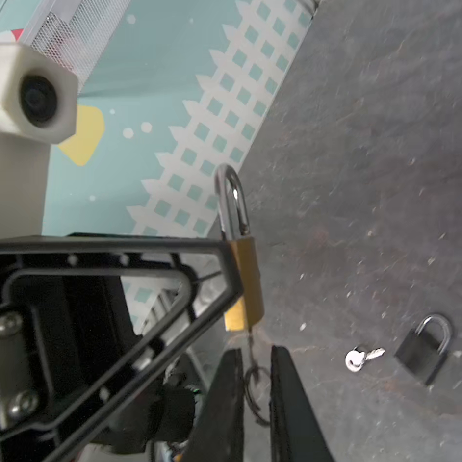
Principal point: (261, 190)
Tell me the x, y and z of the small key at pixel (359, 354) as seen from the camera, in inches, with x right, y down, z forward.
(4.0, 6.2, 12.9)

